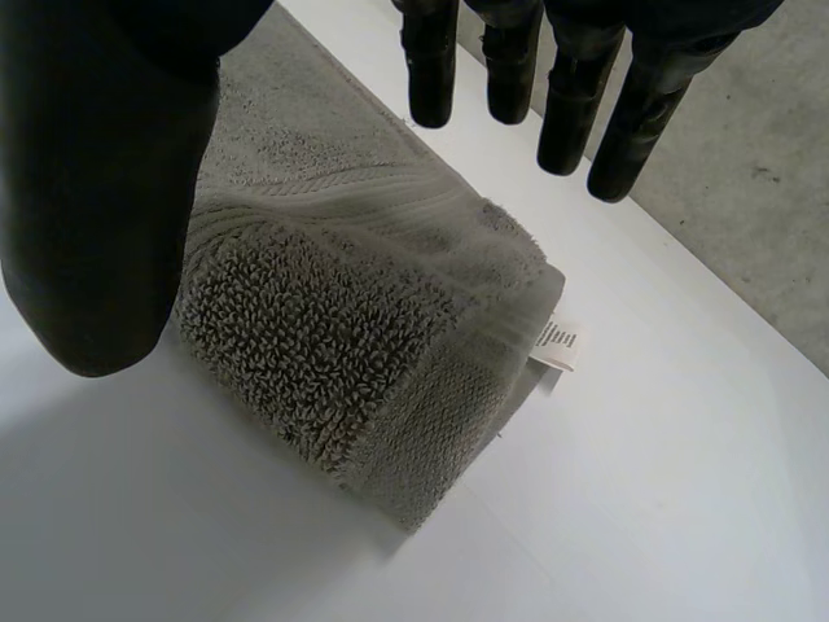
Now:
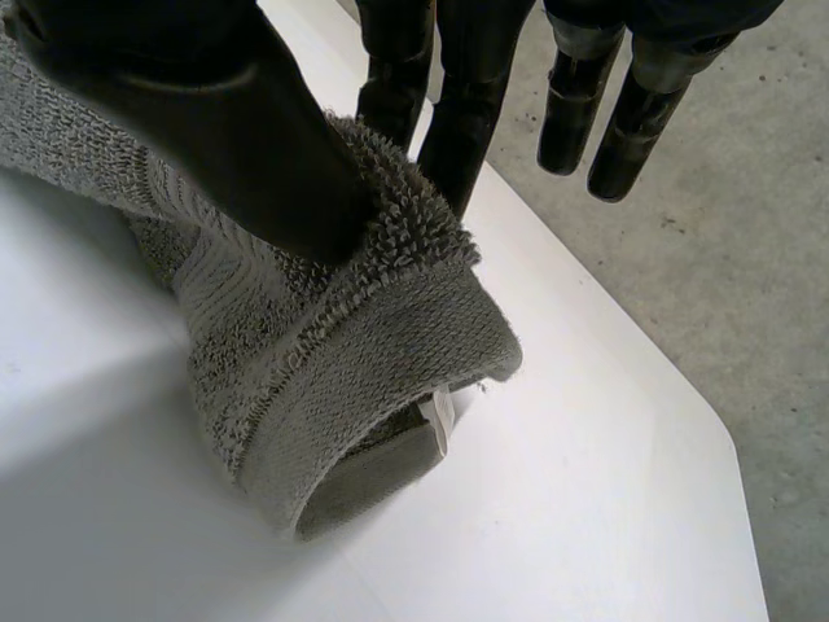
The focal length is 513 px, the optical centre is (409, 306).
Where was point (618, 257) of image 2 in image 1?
[702, 214]
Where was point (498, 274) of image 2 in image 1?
[591, 239]
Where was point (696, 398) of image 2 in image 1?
[801, 359]
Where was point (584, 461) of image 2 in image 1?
[723, 433]
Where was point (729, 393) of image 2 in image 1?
out of view
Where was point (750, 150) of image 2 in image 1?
out of view
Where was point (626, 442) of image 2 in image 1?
[754, 410]
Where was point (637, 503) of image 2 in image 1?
[782, 475]
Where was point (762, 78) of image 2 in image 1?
out of view
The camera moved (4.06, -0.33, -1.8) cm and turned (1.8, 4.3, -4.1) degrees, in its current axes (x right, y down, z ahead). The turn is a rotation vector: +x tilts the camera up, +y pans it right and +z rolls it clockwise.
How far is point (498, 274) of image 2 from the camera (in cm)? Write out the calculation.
Same point in image 1: (591, 239)
Lens distortion: small
With the camera's turn undone = (591, 239) rotated by (-1.8, -4.3, 4.1) degrees = (552, 268)
Parallax in x = 552 − 498 = 54 px
Pixels from centre = 552 − 409 = 143 px
Depth = (focal length × move right − pixels from centre × move ahead) ÷ parallax = (513 × 4.06 − 143 × (-1.8)) ÷ 54 = (2082.78 − (-257.4)) ÷ 54 = 2340.18 ÷ 54 = 43.3 cm
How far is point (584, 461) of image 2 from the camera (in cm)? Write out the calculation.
Same point in image 1: (723, 433)
Lens distortion: small
With the camera's turn undone = (723, 433) rotated by (-1.8, -4.3, 4.1) degrees = (665, 465)
Parallax in x = 665 − 584 = 81 px
Pixels from centre = 665 − 409 = 256 px
Depth = (focal length × move right − pixels from centre × move ahead) ÷ parallax = (513 × 4.06 − 256 × (-1.8)) ÷ 81 = (2082.78 − (-460.8)) ÷ 81 = 2543.58 ÷ 81 = 31.4 cm
